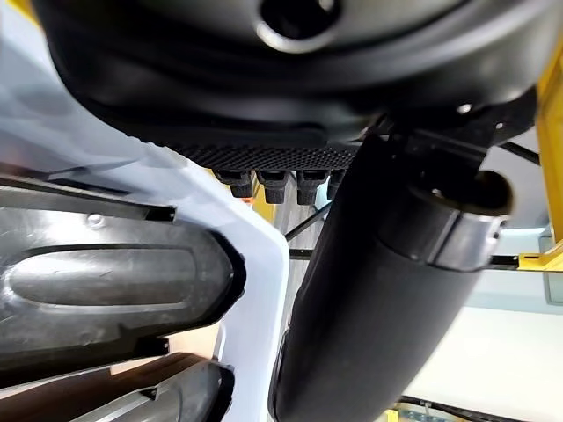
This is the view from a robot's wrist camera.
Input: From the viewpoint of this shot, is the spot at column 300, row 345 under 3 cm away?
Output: Nope
